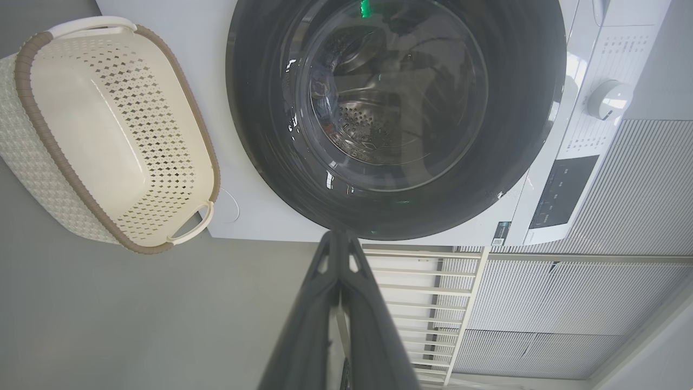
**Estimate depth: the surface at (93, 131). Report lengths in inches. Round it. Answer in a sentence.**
The surface at (93, 131) sits about 16 inches away.

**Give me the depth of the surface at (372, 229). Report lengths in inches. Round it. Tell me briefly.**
Close to 19 inches.

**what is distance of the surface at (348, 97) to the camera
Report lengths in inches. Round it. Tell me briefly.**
Somewhere near 17 inches.

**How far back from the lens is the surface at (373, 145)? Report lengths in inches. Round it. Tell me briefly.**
19 inches, roughly.

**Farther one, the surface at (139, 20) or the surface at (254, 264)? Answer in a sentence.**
The surface at (254, 264) is further away.

